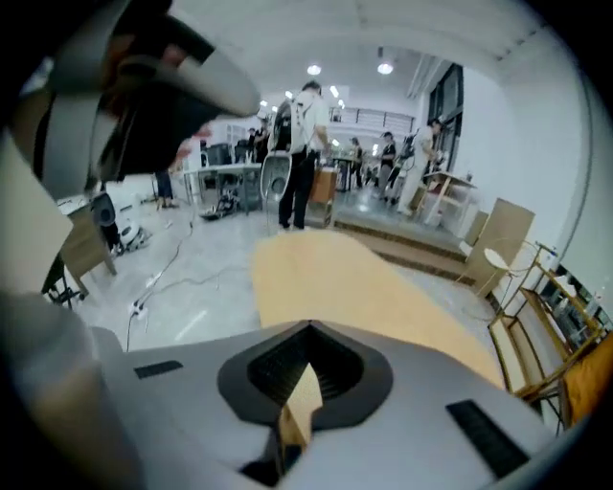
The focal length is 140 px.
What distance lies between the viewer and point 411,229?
169.8 centimetres

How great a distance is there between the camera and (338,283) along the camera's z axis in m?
0.439

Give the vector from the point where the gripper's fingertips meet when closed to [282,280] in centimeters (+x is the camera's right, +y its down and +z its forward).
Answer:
(-7.6, 4.4, 32.2)

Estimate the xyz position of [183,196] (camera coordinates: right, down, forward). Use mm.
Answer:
(-2969, -1233, 2661)

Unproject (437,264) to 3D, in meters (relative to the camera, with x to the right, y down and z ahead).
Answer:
(1.350, 0.167, 1.232)

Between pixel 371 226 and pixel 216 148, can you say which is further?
pixel 216 148

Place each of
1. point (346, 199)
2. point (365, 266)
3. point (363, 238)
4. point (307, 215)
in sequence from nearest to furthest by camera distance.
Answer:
1. point (365, 266)
2. point (363, 238)
3. point (307, 215)
4. point (346, 199)

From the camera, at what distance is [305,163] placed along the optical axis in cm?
122.1

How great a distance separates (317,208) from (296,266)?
1.652 meters

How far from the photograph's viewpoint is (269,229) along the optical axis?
5.962ft

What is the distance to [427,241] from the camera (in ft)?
4.815

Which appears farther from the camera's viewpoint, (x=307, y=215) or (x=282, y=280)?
(x=307, y=215)

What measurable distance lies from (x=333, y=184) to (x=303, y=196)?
49.6cm

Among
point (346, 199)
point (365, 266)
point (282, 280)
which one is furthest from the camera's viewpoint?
point (346, 199)

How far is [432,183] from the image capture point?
2.127 m

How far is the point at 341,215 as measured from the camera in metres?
1.879

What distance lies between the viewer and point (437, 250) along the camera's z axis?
139.7 centimetres

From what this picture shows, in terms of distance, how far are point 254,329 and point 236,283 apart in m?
0.404

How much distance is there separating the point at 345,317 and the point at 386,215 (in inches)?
74.76

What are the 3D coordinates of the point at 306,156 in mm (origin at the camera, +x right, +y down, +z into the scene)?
(-32, -859, 1209)

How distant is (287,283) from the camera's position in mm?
421

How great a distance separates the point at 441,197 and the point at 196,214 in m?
3.767

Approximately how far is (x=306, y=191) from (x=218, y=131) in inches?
158.14

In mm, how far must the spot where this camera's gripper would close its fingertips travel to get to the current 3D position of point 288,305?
270

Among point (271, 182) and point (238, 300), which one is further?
point (271, 182)

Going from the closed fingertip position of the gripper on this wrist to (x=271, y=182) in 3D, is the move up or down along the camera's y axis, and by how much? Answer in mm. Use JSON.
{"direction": "up", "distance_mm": 662}

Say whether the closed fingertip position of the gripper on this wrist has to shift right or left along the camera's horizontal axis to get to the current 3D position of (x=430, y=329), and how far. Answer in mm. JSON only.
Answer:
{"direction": "right", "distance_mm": 337}
